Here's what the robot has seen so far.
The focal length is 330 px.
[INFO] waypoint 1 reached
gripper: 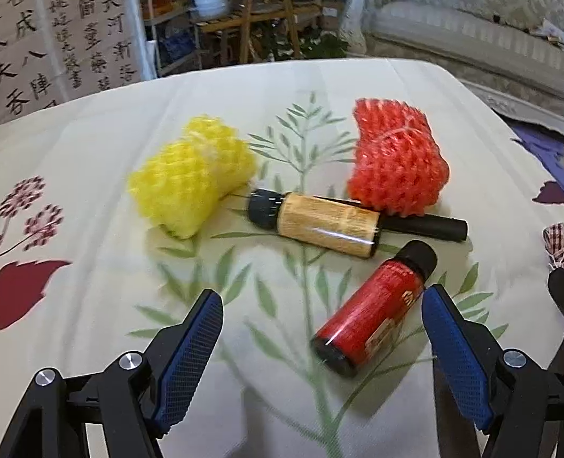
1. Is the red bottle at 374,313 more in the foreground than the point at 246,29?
yes
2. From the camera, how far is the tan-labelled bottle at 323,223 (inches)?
6.3in
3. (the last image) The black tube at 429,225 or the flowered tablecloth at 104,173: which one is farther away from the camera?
the flowered tablecloth
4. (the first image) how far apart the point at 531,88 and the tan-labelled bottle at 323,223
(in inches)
65.4in
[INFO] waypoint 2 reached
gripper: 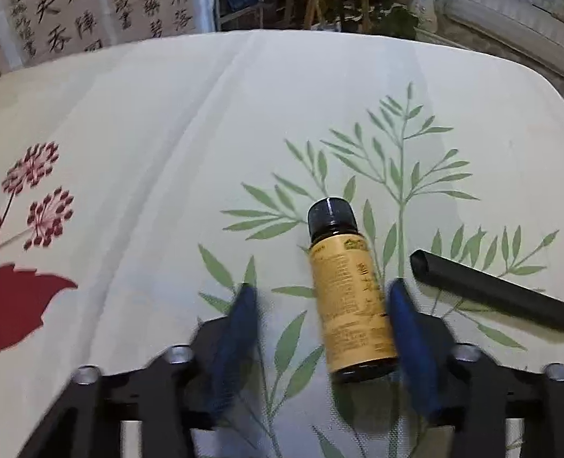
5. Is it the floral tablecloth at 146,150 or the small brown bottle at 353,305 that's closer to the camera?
the small brown bottle
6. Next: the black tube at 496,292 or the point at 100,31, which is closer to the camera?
the black tube at 496,292
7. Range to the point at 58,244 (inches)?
6.0in
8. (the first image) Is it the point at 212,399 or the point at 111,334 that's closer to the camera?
the point at 212,399
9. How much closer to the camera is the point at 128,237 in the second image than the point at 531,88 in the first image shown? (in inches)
38.5in
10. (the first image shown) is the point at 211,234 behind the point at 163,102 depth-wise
no
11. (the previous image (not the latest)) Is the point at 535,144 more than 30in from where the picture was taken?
yes
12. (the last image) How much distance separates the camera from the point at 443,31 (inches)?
49.4in
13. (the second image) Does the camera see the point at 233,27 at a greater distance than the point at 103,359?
yes
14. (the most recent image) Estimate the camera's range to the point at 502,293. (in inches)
4.7in
